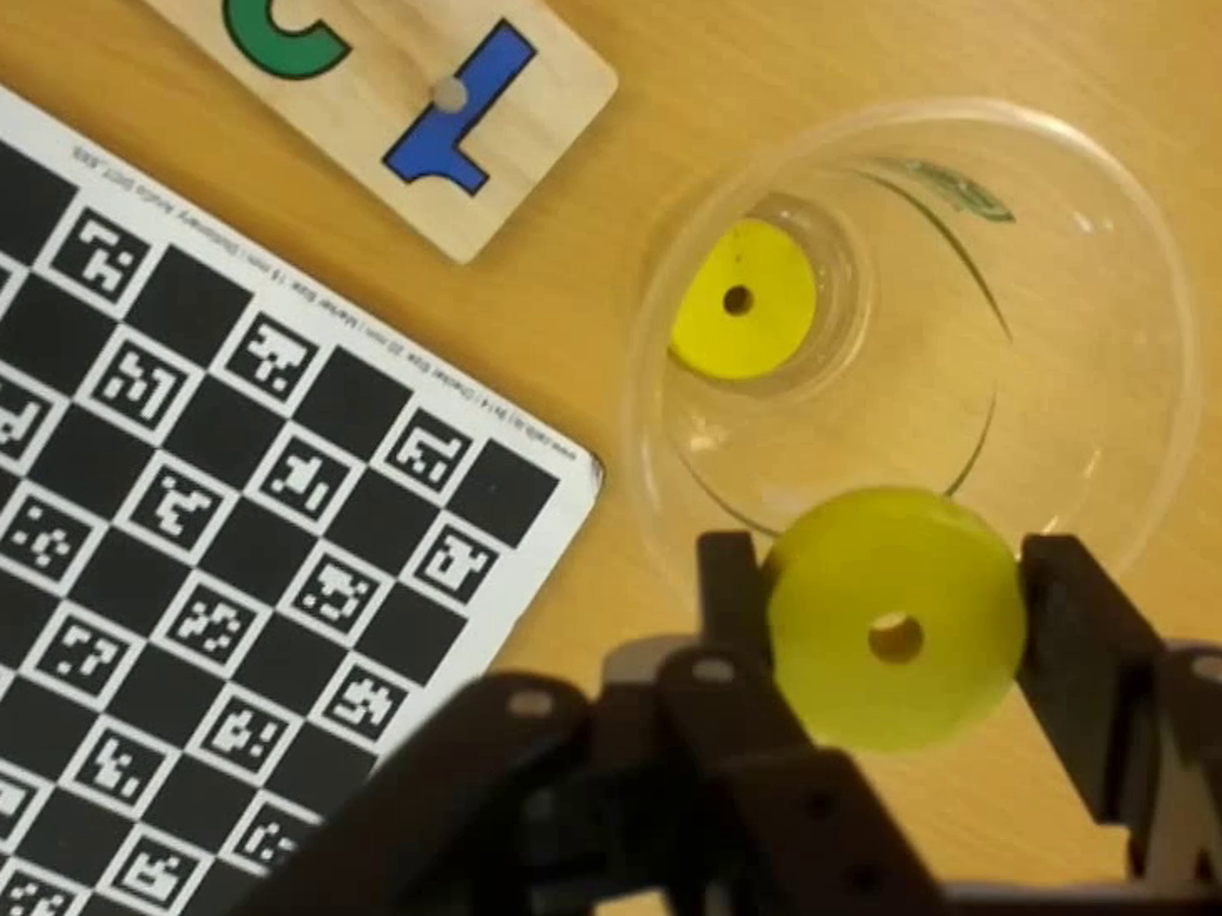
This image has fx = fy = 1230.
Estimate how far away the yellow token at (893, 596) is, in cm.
17.1
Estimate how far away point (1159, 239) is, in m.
0.307
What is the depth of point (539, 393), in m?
0.290
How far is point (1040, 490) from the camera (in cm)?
32.0
